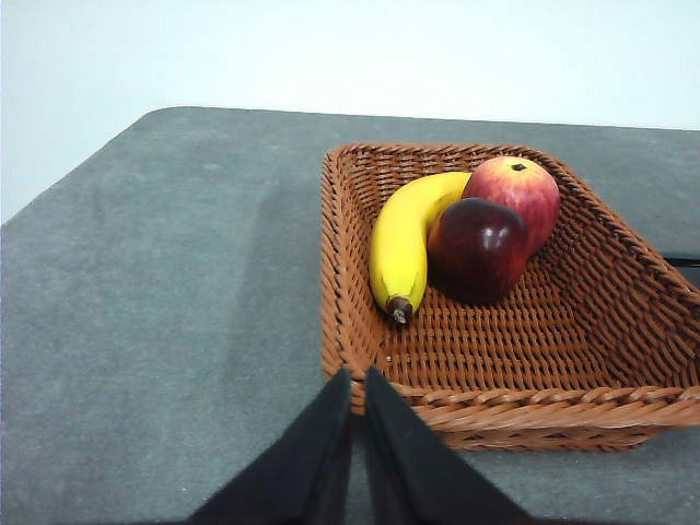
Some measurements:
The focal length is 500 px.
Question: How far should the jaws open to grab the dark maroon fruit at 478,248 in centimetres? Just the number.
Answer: 6.3

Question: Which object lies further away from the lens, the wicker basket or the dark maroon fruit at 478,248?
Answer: dark maroon fruit

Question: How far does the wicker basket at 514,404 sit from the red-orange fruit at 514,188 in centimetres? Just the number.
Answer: 18.4

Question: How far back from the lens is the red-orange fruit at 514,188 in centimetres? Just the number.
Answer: 33.6

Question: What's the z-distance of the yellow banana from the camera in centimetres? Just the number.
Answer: 31.4

